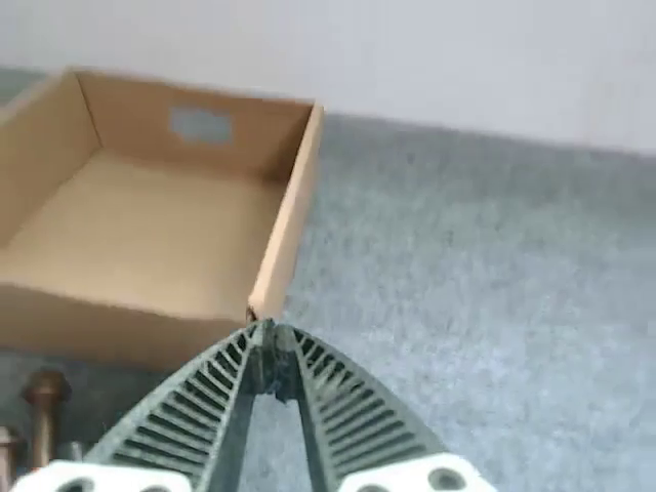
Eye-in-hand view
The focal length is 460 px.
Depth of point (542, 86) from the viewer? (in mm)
407 millimetres
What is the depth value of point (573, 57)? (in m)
0.388 metres
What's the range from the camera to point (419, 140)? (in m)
0.453 metres
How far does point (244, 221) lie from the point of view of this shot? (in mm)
338 millimetres
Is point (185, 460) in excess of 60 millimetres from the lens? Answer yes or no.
yes
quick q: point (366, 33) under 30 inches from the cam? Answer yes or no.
yes
